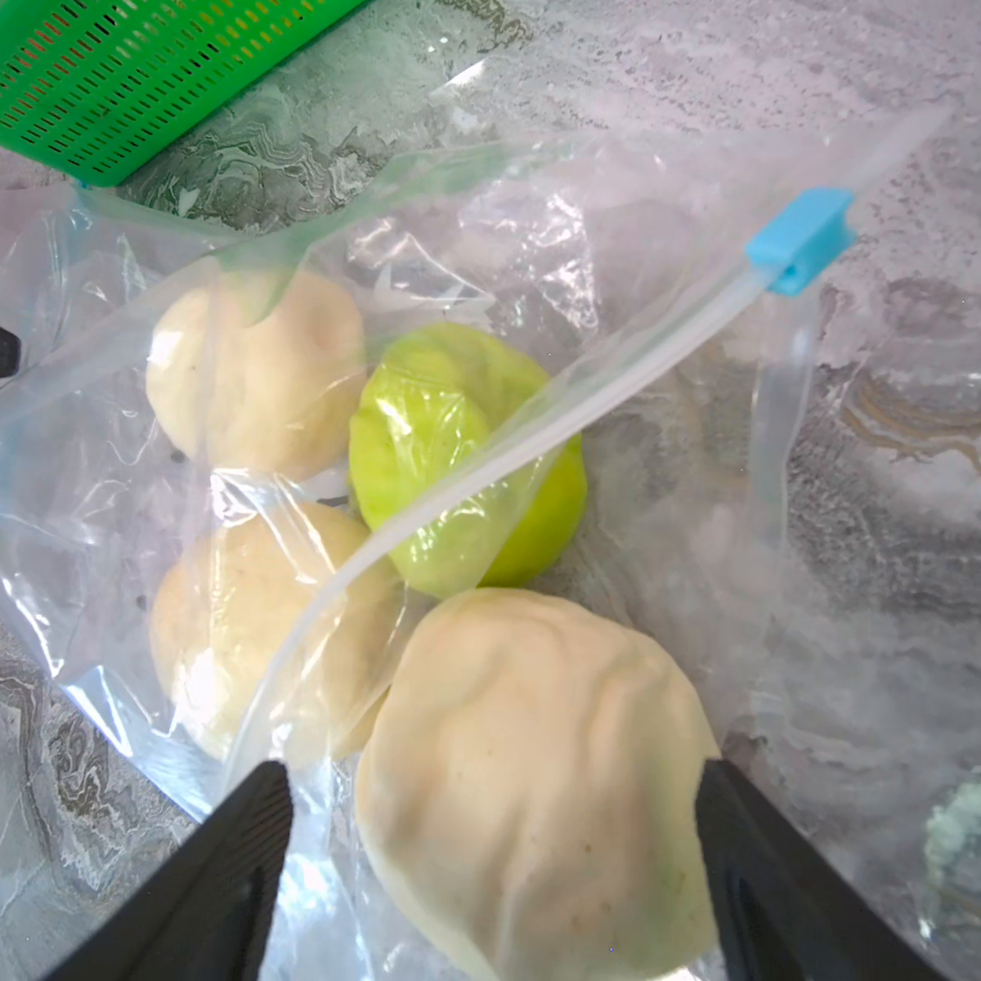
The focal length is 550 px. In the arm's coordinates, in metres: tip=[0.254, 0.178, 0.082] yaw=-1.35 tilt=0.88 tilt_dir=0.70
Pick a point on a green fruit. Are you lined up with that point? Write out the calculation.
Green fruit: pixel (451, 379)
Where the gripper would land if lowered vertically: (510, 787)
Gap right in the image ≈ -0.020 m
Gap up in the image ≈ 0.084 m
Image right, in the arm's axes = (cos(yaw), sin(yaw)) = (cos(-1.35), sin(-1.35)) = (0.219, -0.976)
Image up, in the arm's axes = (-sin(yaw), cos(yaw)) = (0.976, 0.219)
Move = gap right · image right + gap up · image up = -0.020 · (0.219, -0.976) + 0.084 · (0.976, 0.219) = (0.078, 0.038) m
Goal = tip + move = (0.254, 0.178) + (0.078, 0.038) = (0.332, 0.216) m
Distance to move = √(0.078² + 0.038²) = 0.087 m
Lined up (within 0.02 m)? 0.087 ≥ 0.02, so no
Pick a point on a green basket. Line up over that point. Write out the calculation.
Green basket: pixel (81, 83)
Where the gripper would land if lowered vertically: (510, 787)
Gap right in the image ≈ -0.253 m
Gap up in the image ≈ 0.294 m
Image right, in the arm's axes = (cos(yaw), sin(yaw)) = (cos(-1.35), sin(-1.35)) = (0.219, -0.976)
Image up, in the arm's axes = (-sin(yaw), cos(yaw)) = (0.976, 0.219)
Move = gap right · image right + gap up · image up = -0.253 · (0.219, -0.976) + 0.294 · (0.976, 0.219) = (0.232, 0.311) m
Goal = tip + move = (0.254, 0.178) + (0.232, 0.311) = (0.486, 0.489) m
Distance to move = √(0.232² + 0.311²) = 0.388 m
Lined up before moving (within 0.02 m)? 0.388 ≥ 0.02, so no
